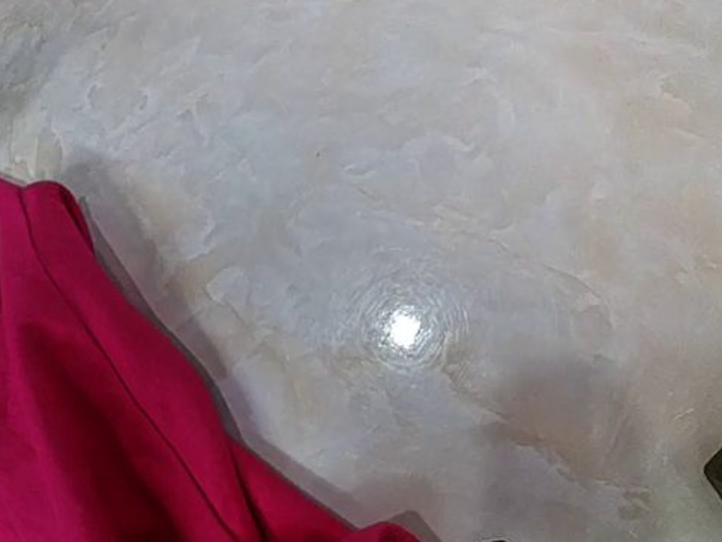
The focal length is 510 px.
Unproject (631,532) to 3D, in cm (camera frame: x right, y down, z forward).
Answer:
(7.0, 6.6, 10.7)

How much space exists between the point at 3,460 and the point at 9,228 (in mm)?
72

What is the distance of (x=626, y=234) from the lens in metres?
0.125

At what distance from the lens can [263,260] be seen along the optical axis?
146 mm

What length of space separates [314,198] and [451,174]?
0.130 ft

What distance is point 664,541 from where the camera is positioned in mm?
104

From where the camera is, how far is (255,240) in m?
0.148

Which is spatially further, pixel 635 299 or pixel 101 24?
pixel 101 24

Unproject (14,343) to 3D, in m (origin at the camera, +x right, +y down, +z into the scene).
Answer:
(-0.094, 0.018, 0.115)

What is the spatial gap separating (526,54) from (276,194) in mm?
88

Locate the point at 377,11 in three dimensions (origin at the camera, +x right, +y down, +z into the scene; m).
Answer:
(0.006, -0.088, 0.159)

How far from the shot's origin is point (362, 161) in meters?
0.147

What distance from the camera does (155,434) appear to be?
0.125m

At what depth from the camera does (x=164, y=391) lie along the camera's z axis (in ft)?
0.419

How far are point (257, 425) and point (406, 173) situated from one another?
0.269 ft

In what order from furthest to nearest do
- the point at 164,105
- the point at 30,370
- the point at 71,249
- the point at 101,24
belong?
the point at 101,24, the point at 164,105, the point at 71,249, the point at 30,370

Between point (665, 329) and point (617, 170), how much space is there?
0.046 metres

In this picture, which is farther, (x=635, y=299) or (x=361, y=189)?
(x=361, y=189)

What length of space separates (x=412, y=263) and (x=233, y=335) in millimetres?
55

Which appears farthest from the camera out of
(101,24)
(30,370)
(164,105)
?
(101,24)

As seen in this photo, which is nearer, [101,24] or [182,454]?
[182,454]

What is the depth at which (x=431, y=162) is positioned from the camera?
0.142m

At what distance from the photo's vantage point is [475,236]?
0.134m
